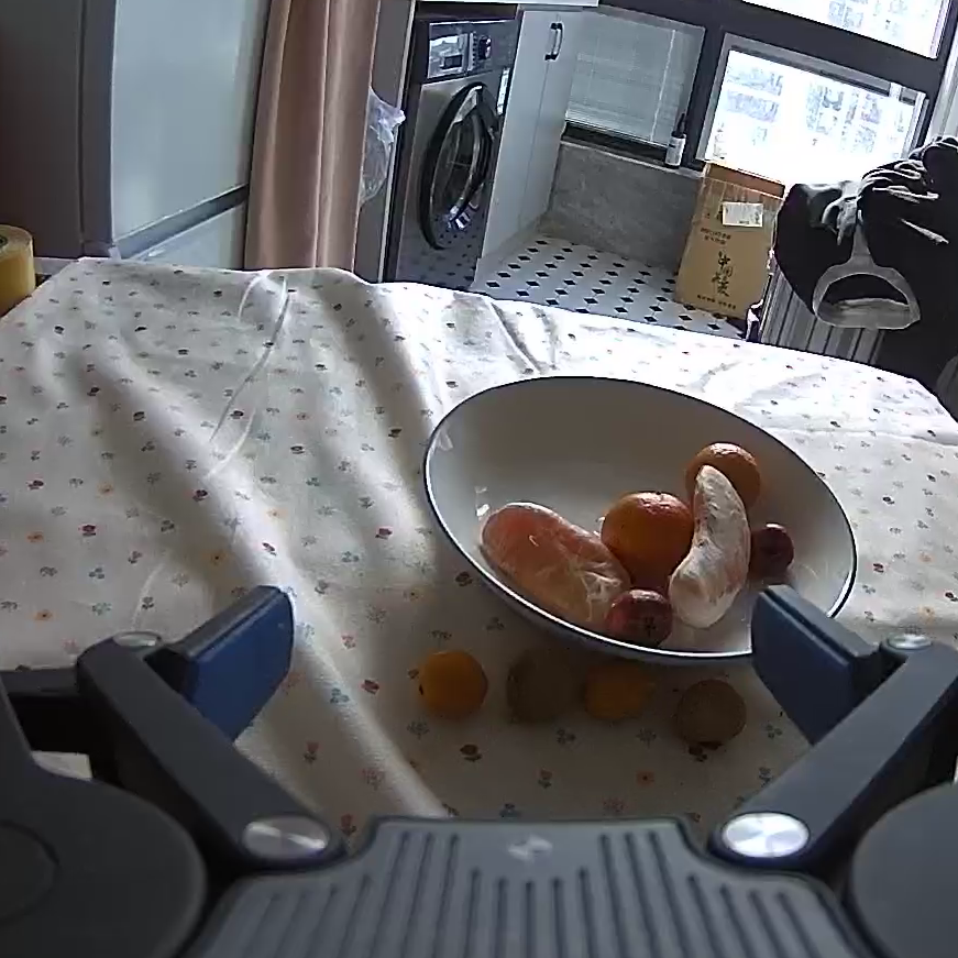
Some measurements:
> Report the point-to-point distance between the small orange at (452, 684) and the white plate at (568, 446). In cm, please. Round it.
Approximately 18 centimetres.
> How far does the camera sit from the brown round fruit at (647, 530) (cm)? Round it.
Approximately 35 centimetres.
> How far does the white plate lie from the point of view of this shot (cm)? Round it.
Approximately 44 centimetres.
